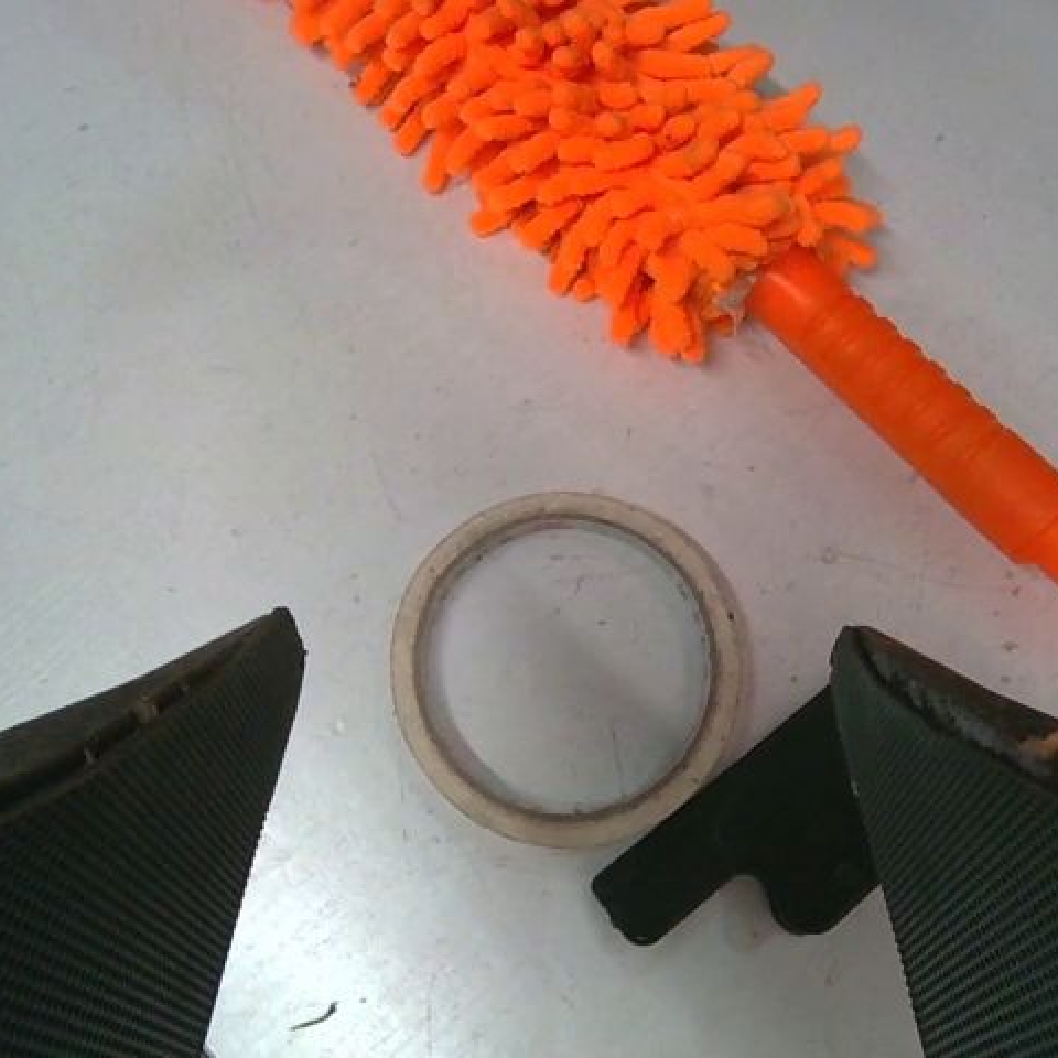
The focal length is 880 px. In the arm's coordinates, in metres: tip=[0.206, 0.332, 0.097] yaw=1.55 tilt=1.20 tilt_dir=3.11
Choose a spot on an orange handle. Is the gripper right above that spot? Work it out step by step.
Orange handle: at (1010, 494)
Where the gripper would land: (564, 707)
Offset right in the picture ≈ 0.113 m
Offset up in the picture ≈ 0.050 m
Picture right, in the arm's axes = (cos(yaw), sin(yaw)) = (cos(1.55), sin(1.55)) = (0.021, 1.000)
Picture up, in the arm's axes = (-sin(yaw), cos(yaw)) = (-1.000, 0.021)
Move = offset right · picture right + offset up · picture up = 0.113 · (0.021, 1.000) + 0.050 · (-1.000, 0.021) = (-0.048, 0.114) m
New position = tip + move = (0.206, 0.332) + (-0.048, 0.114) = (0.158, 0.446) m
Distance to move = √((-0.048)² + 0.114²) = 0.124 m
Lined up (within 0.02 m)? 0.124 ≥ 0.02, so no
